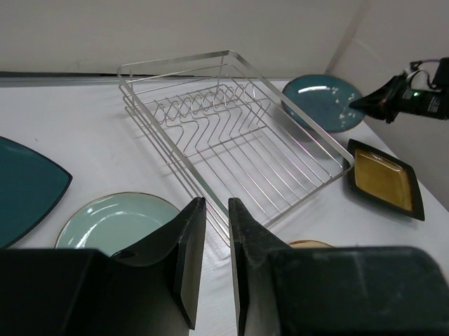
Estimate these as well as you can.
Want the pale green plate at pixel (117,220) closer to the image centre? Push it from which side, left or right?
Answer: left
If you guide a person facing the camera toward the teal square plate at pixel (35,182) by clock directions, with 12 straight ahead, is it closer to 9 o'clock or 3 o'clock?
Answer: 3 o'clock
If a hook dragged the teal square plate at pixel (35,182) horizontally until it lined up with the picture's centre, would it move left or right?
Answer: right
